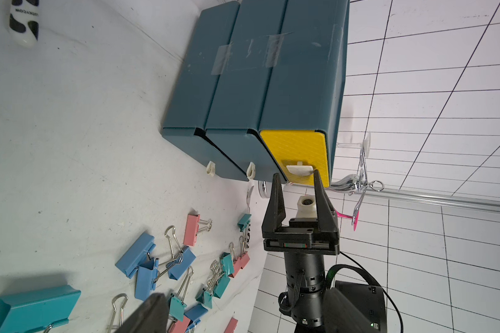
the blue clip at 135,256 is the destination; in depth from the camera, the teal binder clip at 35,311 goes farther
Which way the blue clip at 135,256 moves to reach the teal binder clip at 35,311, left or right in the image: left.
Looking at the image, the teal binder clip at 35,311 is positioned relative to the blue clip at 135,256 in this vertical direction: down.
